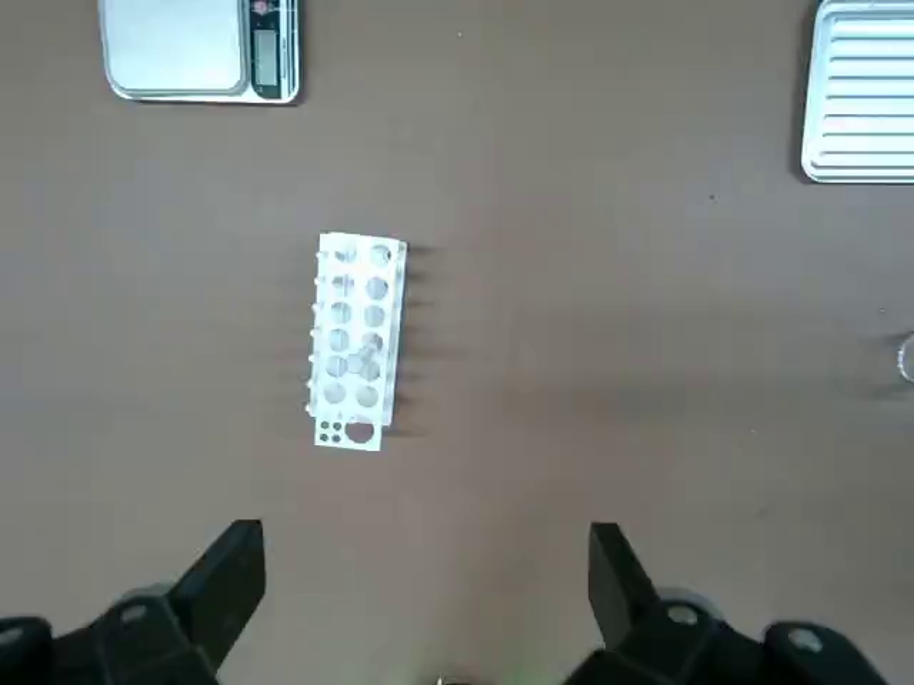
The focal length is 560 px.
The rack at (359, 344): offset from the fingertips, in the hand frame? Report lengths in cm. 10.1 cm to the left, then 0.4 cm up, then 41.2 cm forward
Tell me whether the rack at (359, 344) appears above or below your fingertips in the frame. above
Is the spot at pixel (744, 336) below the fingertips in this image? no
